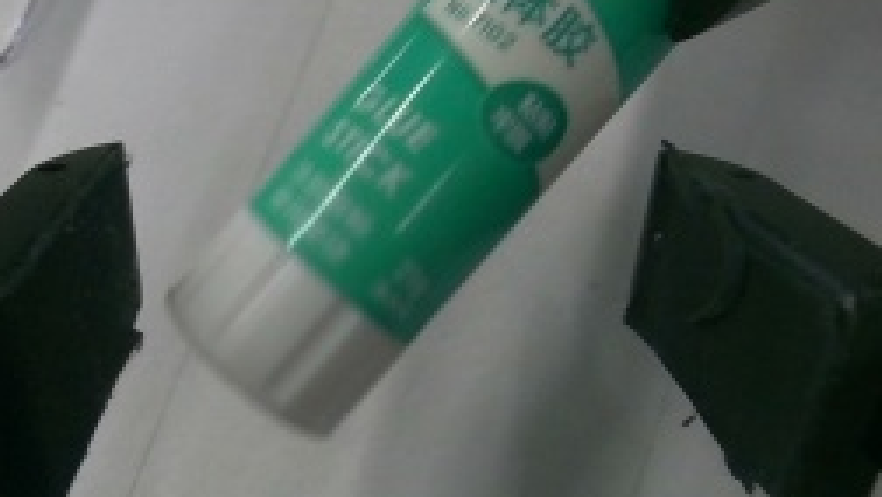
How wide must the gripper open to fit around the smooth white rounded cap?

0.6 in.

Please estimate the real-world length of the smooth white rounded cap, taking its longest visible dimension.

0.9 in.

